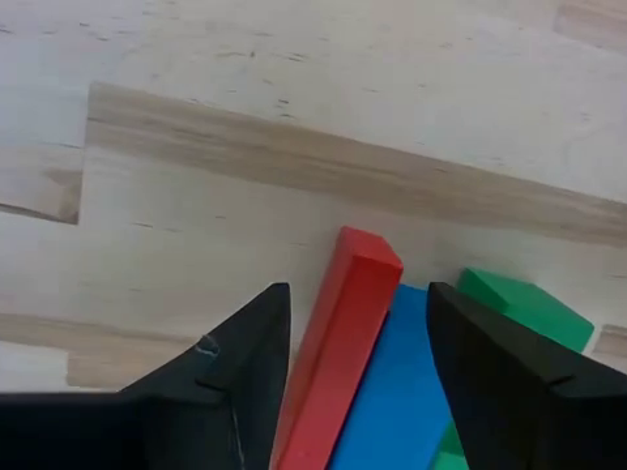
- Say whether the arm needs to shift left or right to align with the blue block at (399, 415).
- Right
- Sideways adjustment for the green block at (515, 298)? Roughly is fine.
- Right by 5 cm
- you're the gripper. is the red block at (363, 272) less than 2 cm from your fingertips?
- Yes
